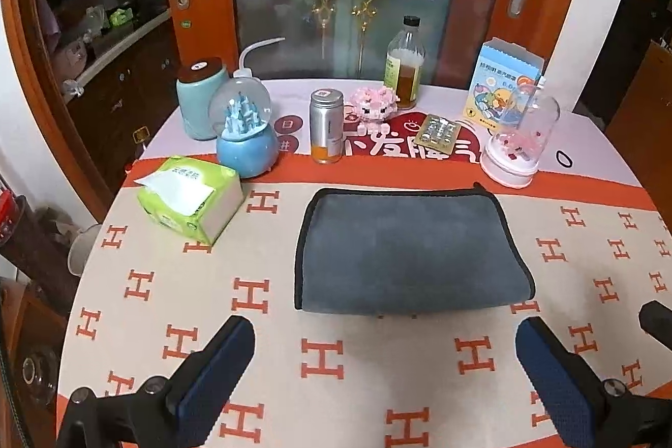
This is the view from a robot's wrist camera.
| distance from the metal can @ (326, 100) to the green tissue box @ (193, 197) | 22.6 centimeters |
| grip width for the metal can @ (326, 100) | 5.1 centimeters |
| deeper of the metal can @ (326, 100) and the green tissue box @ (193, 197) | the metal can |
